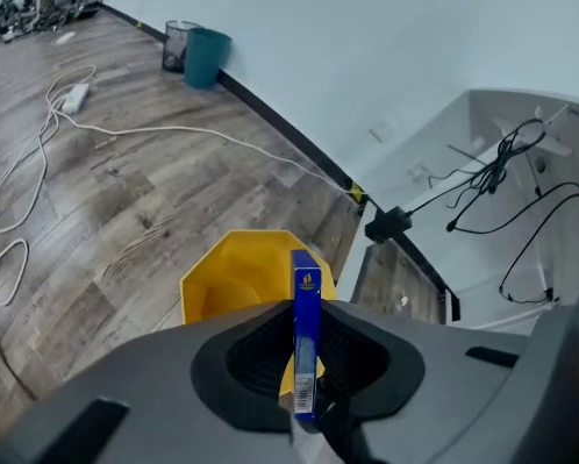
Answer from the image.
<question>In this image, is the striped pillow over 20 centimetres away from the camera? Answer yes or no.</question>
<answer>No striped pillow in view, so I can't say.</answer>
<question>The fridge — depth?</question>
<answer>The camera can't see the fridge from here.</answer>
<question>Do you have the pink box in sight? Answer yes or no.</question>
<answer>no</answer>
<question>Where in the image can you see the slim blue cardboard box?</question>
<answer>x=306, y=323</answer>
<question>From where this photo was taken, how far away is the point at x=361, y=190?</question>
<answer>90 centimetres</answer>
